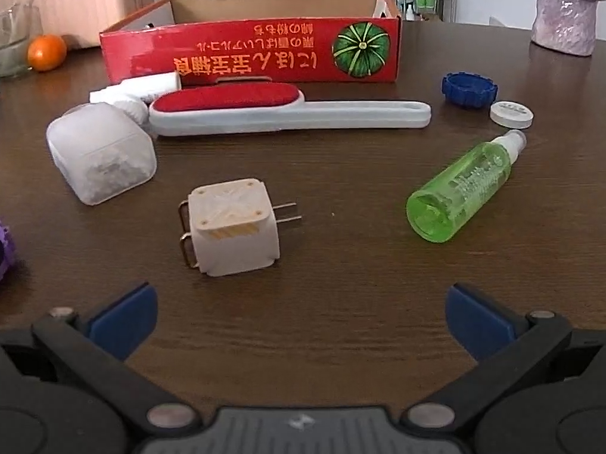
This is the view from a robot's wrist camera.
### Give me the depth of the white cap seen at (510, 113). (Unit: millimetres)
363 mm

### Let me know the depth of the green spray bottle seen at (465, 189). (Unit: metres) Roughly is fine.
0.24 m

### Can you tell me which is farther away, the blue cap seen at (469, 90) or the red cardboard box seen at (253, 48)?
the red cardboard box

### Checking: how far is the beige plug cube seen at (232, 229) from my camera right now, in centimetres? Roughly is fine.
21 cm

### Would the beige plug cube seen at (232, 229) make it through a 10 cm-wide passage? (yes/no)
yes

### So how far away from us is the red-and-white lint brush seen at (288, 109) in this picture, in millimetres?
343 mm

